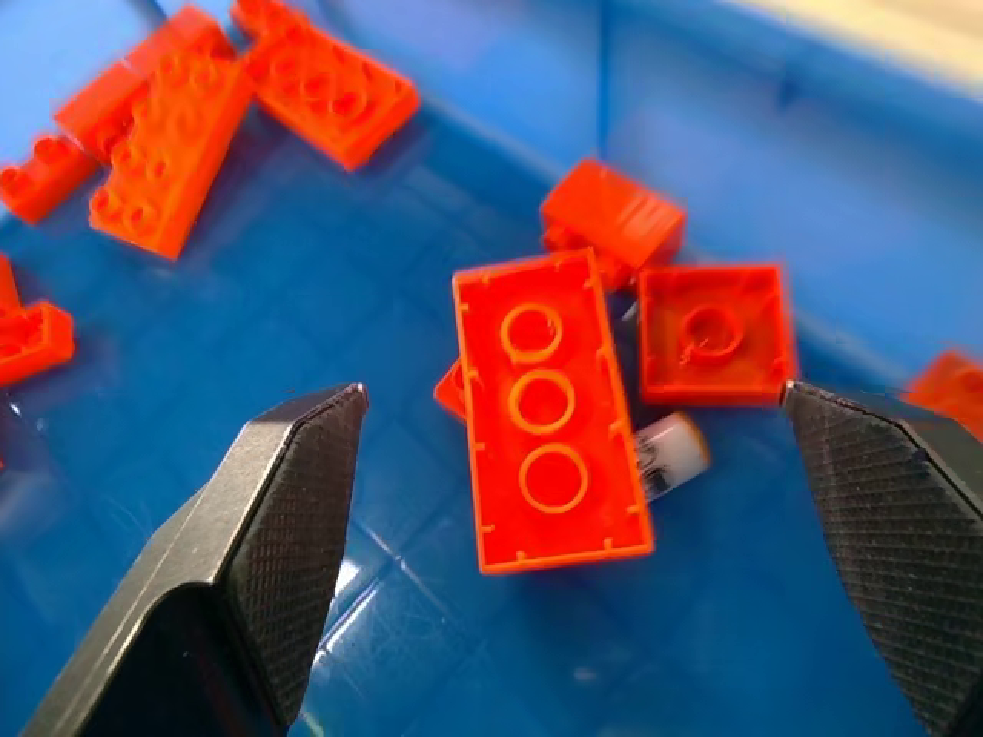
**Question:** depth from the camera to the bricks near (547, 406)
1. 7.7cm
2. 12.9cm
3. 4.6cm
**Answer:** 2

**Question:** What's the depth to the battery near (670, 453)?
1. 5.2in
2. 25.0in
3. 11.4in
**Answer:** 1

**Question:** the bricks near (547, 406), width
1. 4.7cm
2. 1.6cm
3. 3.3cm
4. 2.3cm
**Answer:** 3

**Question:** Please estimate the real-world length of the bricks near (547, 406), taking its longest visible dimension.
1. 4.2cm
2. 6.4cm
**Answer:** 2

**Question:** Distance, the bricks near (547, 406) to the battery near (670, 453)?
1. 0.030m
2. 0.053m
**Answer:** 1

